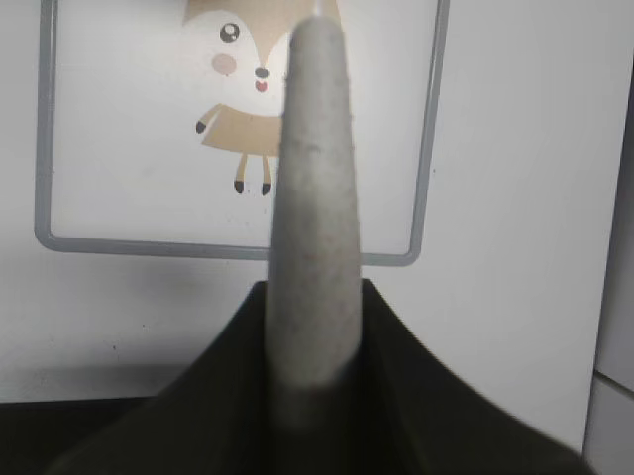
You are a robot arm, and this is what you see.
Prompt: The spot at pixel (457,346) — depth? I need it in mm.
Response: Approximately 332 millimeters

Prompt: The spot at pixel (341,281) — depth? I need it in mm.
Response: Approximately 92 millimeters

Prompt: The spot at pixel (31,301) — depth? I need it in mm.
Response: Approximately 272 millimeters

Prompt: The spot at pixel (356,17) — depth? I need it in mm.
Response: Approximately 285 millimeters

